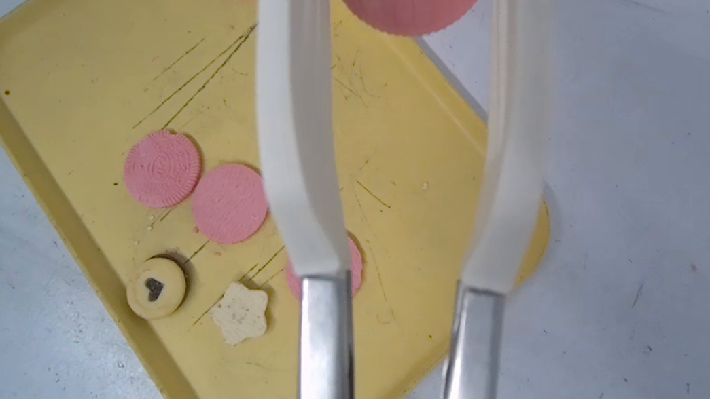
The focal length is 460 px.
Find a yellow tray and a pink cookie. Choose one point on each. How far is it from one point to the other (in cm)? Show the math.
Yellow tray: pixel (121, 55), depth ≈ 28.1 cm
Pink cookie: pixel (162, 165), depth ≈ 26.4 cm
Gap across the image ≈ 7.2 cm
Depth gap = 28.1 - 26.4 = 1.7 cm
Total distance = √(gap across the image² + depth gap²) = √(7.2² + 1.7²) = 7.4 cm
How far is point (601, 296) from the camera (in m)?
0.262
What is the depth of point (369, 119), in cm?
27.7
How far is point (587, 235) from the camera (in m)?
0.268
